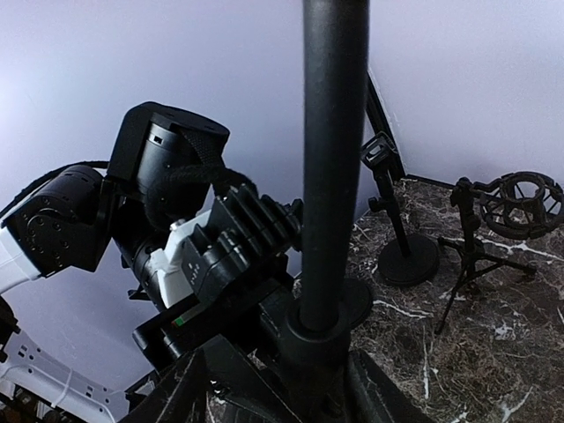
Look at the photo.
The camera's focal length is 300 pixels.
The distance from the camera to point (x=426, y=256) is 47.4 centimetres.
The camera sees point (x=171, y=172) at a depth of 17.1 centimetres.
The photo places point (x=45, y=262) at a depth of 17.5 centimetres.
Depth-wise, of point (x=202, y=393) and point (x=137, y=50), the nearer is point (x=202, y=393).
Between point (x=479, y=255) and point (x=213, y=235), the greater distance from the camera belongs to point (x=479, y=255).
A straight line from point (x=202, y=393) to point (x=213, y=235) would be 5.7 centimetres long.
